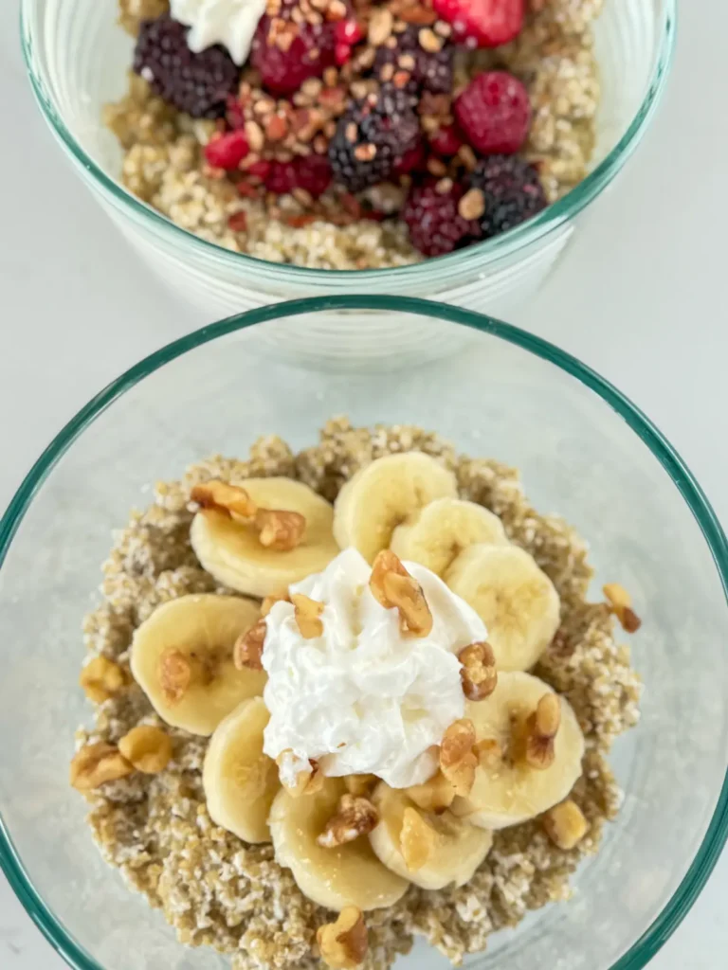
What's your best estimate of how long the sliced banana seen at (510, 770) is in centimetres? A rough figure will do. Just the number.
3
Does a 2 centimetres opening suffice to grasp the whipped cream dollop seen at (364, 677) across its width?
No
Let's figure out how wide the red berry seen at (494, 113) is. In centimetres, please. A rough figure will do. Just the number.
2
How long is the blackberry seen at (185, 69) from one end to the other in centimetres? A rough figure will do. Just the number.
3
I want to know how far the sliced banana seen at (510, 770) is from the chopped walnut seen at (400, 594). In centimetres, please. A rough figure will do. Just the number.
5
